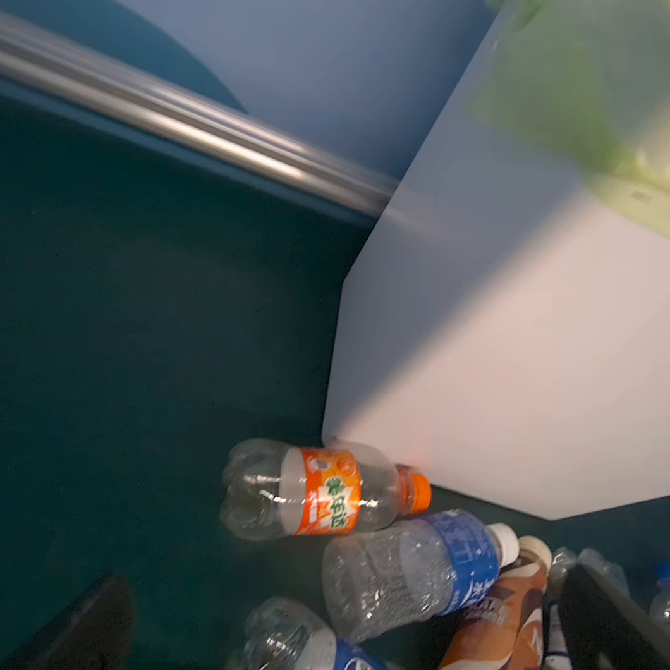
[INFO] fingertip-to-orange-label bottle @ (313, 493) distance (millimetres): 188
